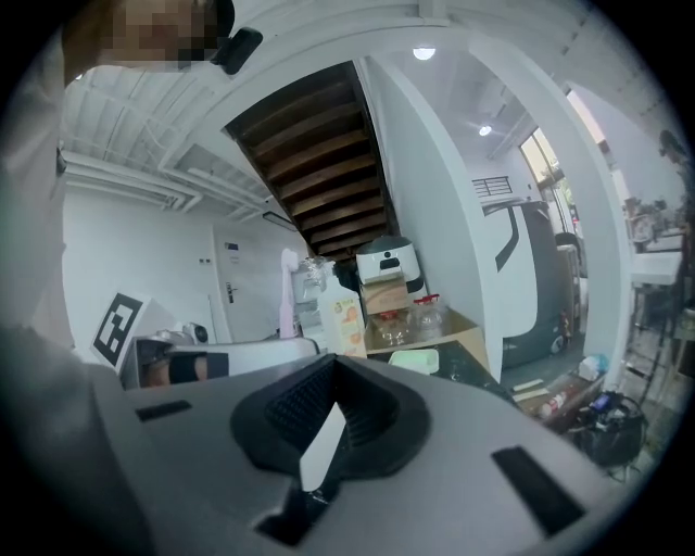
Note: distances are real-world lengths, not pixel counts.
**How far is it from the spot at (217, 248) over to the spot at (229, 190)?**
0.9 m

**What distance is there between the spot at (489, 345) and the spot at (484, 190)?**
5.9 m

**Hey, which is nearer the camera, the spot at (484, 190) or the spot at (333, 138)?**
The spot at (333, 138)

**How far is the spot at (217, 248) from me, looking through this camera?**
2.2 m

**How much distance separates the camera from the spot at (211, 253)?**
2.0 m

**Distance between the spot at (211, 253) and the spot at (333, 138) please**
2.2 m

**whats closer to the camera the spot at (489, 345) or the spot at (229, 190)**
The spot at (489, 345)

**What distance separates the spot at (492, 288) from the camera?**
0.5 m

